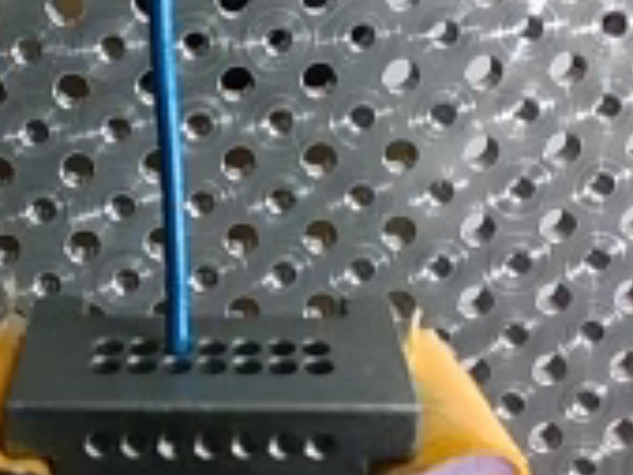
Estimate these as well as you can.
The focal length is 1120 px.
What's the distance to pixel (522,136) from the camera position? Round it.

About 28 cm

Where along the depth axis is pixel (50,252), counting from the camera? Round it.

About 28 cm

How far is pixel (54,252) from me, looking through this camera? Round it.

About 28 cm

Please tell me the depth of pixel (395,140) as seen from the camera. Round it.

About 28 cm

